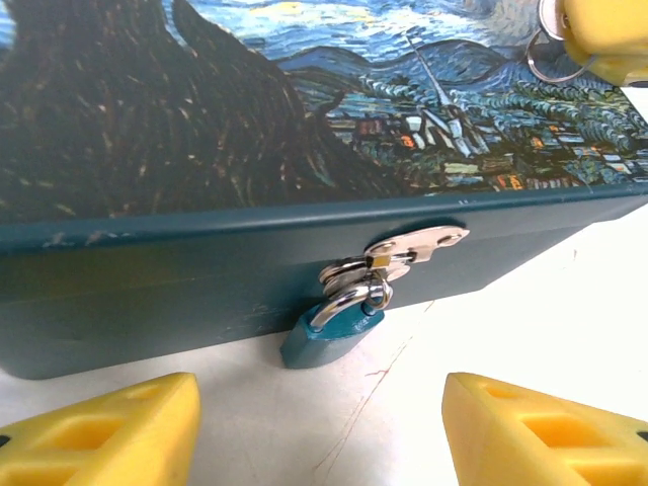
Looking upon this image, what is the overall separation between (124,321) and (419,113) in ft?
0.235

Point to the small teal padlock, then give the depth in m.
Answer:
(329,334), 0.097 m

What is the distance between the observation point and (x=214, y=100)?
0.061 m

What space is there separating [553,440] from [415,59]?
0.079 m

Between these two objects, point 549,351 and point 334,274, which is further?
point 549,351

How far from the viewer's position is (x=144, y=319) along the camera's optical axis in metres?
0.083

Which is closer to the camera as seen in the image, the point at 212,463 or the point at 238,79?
the point at 238,79

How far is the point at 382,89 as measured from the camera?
75 mm

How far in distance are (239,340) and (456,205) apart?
78mm

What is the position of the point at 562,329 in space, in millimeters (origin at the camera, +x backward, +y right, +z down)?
(-165, 102, 36)

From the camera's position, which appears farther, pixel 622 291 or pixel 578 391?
pixel 622 291

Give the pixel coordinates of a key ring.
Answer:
(552, 55)

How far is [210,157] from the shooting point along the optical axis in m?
0.056

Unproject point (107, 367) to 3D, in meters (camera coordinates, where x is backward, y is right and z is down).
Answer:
(-0.105, -0.056, 0.033)

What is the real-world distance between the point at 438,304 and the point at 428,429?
1.77 inches

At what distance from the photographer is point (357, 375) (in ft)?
0.413

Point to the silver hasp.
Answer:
(416, 248)

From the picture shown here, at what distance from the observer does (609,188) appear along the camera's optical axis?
8.3cm

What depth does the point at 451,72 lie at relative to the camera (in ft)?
0.280

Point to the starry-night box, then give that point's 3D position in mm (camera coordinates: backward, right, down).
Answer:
(305, 102), at (-67, -2, -24)

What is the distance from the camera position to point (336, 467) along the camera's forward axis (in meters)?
0.111
